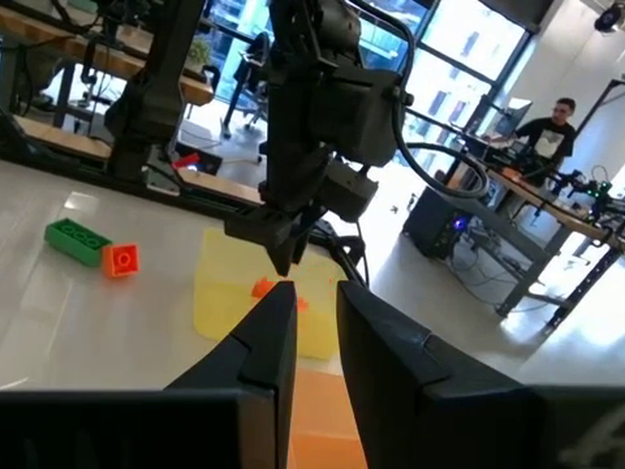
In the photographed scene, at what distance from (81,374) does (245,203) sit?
0.442 meters

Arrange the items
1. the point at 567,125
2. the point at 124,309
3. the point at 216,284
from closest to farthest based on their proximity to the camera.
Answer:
the point at 124,309 < the point at 216,284 < the point at 567,125

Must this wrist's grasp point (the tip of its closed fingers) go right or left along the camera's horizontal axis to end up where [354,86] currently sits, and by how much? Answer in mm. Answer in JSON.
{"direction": "right", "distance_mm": 30}

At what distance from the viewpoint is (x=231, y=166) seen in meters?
3.280

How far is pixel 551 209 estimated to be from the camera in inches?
119.15

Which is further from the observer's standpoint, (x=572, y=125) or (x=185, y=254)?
(x=572, y=125)

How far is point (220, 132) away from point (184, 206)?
11.111 ft

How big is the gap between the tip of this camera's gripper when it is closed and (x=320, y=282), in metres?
0.446

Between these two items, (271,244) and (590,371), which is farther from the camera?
(590,371)

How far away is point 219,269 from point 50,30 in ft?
4.424

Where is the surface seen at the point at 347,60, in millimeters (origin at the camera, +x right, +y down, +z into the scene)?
(31, -157, 381)

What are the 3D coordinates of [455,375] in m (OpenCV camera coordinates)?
(0.021, 0.021, 0.063)

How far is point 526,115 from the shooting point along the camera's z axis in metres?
4.100

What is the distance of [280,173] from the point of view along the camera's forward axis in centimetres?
40.2

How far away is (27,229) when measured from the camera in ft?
1.479

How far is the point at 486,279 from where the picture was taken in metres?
3.457

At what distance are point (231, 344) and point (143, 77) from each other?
1.910 ft

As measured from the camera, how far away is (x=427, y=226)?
11.693 feet

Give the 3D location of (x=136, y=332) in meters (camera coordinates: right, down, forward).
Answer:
(-0.168, 0.094, 0.393)

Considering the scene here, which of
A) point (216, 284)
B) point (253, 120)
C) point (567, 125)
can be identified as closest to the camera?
point (216, 284)

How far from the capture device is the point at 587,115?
380.4 cm

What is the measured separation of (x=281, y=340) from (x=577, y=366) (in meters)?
3.476

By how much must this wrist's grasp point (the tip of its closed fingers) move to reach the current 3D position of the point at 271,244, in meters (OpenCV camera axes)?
(-0.040, -0.009, 0.263)

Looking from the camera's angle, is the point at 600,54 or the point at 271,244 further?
the point at 600,54

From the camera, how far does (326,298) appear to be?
1.773 feet

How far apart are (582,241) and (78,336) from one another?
12.538 ft

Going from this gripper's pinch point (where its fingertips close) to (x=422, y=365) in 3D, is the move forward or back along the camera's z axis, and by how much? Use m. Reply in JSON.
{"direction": "back", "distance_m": 0.044}
